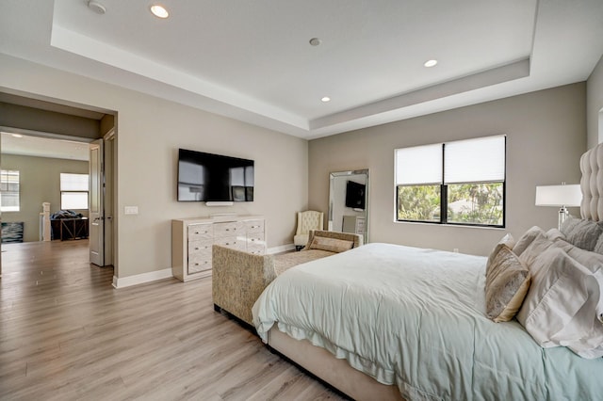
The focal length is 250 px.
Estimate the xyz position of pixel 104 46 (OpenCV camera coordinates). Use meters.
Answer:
(-2.31, -1.81, 2.94)

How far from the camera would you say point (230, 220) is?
14.8 feet

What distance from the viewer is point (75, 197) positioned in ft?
31.0

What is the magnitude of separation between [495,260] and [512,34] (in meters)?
2.54

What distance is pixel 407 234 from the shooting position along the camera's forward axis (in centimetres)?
492

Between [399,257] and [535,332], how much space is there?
5.05ft

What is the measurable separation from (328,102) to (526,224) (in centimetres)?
374

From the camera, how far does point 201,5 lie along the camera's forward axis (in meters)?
2.34

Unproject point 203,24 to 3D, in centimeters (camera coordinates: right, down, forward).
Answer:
(-102, -183, 262)

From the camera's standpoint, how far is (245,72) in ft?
11.9

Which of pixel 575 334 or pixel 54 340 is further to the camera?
pixel 54 340

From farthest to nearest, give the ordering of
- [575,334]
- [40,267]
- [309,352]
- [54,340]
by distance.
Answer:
[40,267], [54,340], [309,352], [575,334]

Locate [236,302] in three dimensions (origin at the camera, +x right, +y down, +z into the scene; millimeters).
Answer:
(-659, 1044, 2564)

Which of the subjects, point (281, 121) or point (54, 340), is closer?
point (54, 340)

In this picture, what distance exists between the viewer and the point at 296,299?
1940mm

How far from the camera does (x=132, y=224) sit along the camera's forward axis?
3764 millimetres

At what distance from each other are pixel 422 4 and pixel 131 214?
4.41 meters

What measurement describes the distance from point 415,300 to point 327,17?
2.65 metres

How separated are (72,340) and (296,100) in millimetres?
4386

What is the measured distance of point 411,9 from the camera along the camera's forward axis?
2.37 m

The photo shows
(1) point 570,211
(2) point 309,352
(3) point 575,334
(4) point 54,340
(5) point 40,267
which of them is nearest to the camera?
(3) point 575,334

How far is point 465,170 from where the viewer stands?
4.38 meters
